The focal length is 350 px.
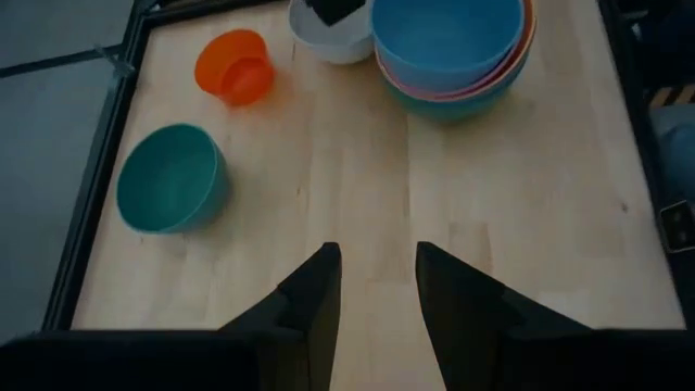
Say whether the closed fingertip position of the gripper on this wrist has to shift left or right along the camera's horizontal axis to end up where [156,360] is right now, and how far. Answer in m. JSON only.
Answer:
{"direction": "left", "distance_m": 0.030}

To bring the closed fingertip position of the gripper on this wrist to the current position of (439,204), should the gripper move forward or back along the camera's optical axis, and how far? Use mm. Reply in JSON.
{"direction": "forward", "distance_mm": 311}

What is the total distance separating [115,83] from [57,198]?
149.9 centimetres

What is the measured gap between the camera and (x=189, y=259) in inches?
18.99

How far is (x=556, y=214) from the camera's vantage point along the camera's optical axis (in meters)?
0.385

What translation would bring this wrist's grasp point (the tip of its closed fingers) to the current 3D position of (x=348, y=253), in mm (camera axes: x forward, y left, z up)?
(320, 13, -47)

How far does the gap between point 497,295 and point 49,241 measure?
2123 mm

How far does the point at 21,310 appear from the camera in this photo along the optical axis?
153.2 centimetres

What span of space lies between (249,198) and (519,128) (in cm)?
36.4

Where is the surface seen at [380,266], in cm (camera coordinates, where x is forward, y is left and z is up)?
(41.4, -3.6, -7.9)

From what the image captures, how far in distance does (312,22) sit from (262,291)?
0.385m

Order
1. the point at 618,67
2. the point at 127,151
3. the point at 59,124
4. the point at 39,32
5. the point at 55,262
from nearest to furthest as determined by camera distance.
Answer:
the point at 618,67 → the point at 127,151 → the point at 55,262 → the point at 59,124 → the point at 39,32

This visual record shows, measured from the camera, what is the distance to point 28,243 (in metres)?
1.649

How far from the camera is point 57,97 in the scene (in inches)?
77.27

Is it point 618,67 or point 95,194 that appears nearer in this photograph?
point 618,67

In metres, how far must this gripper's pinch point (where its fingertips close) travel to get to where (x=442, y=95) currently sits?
0.297

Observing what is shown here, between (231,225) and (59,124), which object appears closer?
(231,225)

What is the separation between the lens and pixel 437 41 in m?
0.418

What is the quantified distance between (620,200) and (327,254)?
0.407 meters

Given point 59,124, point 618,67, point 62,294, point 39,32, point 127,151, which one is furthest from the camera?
point 39,32

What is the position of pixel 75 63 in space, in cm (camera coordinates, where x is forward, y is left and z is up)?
(202.5, 160.1, 79.2)

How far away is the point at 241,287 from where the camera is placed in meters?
0.449

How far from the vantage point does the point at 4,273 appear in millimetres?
1626

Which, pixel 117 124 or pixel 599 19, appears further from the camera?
pixel 117 124

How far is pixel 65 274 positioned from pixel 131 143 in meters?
0.223

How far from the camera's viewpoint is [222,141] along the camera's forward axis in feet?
1.761

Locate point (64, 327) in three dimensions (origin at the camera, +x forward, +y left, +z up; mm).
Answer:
(488, 402, -180)
